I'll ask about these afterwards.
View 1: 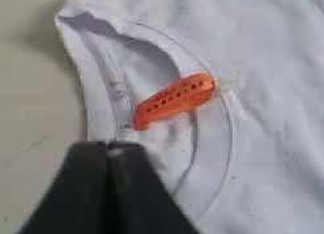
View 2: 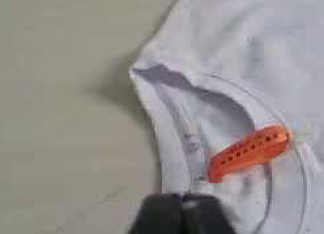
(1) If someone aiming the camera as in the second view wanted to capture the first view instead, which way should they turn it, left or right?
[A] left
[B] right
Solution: B
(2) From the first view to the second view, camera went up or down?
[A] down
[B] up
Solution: B
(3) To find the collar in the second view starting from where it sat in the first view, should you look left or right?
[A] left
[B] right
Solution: B
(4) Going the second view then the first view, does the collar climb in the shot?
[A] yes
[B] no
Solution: A
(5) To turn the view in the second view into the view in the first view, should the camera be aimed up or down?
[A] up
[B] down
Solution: B
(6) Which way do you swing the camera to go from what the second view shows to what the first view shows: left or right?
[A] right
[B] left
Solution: A
